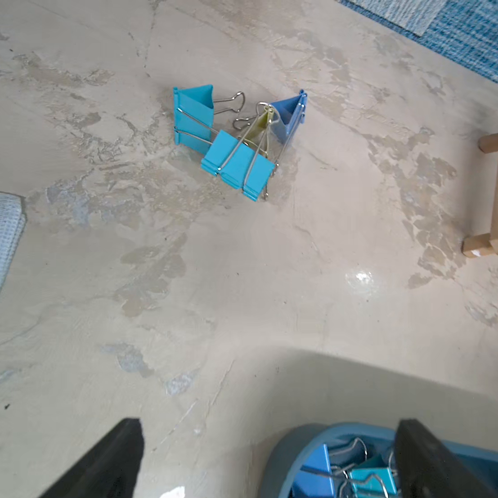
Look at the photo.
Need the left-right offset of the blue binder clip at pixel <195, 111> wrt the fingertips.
6.0 cm left.
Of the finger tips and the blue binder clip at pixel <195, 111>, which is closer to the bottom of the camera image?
The finger tips.
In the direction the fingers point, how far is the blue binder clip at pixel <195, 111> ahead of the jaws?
Around 19.4 cm.
